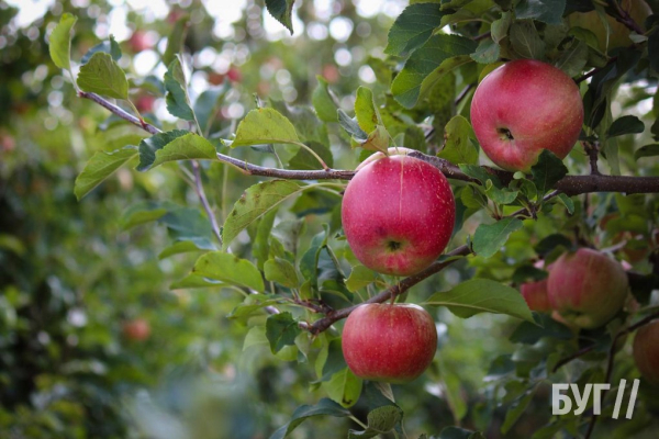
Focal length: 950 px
### Can you estimate how far the green leaf located at column 482, row 300 is from the thick tree branch located at column 388, row 291?
[A] 18.5 cm
[B] 4.2 cm
[C] 11.3 cm
[D] 6.9 cm
[D] 6.9 cm

### In terms of depth, which comes first from the camera: the thick tree branch located at column 388, row 291 or the ripe red apple located at column 398, row 214?
[A] the ripe red apple
[B] the thick tree branch
[A] the ripe red apple

### What depth does the camera see the point at column 191, row 150 at?
[A] 21.9 cm
[B] 60.3 cm
[C] 100.1 cm
[D] 36.3 cm
[B] 60.3 cm

### If you stretched a string from the point at column 191, row 150 straight to the ripe red apple located at column 398, row 214, how long would it be?
[A] 23.8 cm
[B] 13.6 cm
[B] 13.6 cm

### Give me the range from the camera to the green leaf located at column 482, row 300.
[A] 47.2 cm
[B] 92.6 cm
[C] 33.7 cm
[D] 66.1 cm
[D] 66.1 cm

### What's the distance from my viewpoint to the point at column 392, row 200?
[A] 118.5 cm
[B] 238.9 cm
[C] 58.8 cm
[C] 58.8 cm

